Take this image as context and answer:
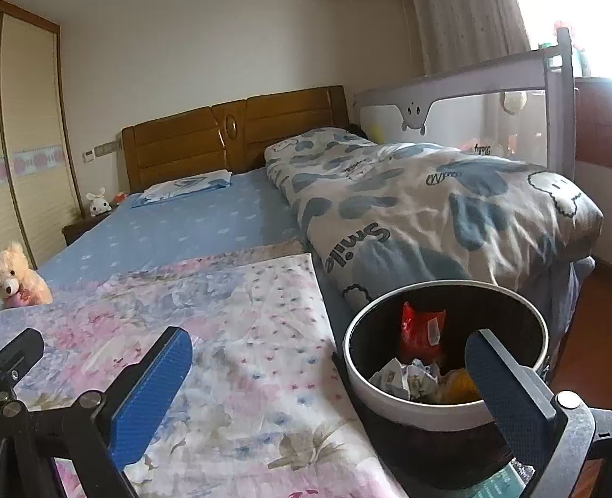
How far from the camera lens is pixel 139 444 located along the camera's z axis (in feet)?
0.245

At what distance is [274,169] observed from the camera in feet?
5.702

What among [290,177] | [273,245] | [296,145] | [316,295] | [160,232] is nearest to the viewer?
[316,295]

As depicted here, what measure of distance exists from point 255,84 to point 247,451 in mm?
2520

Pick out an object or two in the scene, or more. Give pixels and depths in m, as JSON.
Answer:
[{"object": "red packet", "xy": [421, 333], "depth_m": 0.345}, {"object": "round bin", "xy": [447, 408], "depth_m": 0.200}]

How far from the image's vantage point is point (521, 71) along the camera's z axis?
0.682 m

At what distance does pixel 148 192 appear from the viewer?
6.980ft

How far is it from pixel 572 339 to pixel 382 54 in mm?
2431

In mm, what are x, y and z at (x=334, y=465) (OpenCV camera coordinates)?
(17, 150, 191)

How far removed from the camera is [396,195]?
704 mm

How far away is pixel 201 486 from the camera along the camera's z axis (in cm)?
18.6

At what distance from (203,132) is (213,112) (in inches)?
6.90

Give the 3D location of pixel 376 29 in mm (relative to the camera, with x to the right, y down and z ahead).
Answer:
(558, -1810, 2214)

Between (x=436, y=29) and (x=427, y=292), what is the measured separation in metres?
2.438

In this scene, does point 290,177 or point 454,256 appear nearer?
point 454,256

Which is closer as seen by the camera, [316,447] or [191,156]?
[316,447]

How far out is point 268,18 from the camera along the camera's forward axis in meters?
2.104

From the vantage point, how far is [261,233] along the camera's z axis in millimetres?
1028
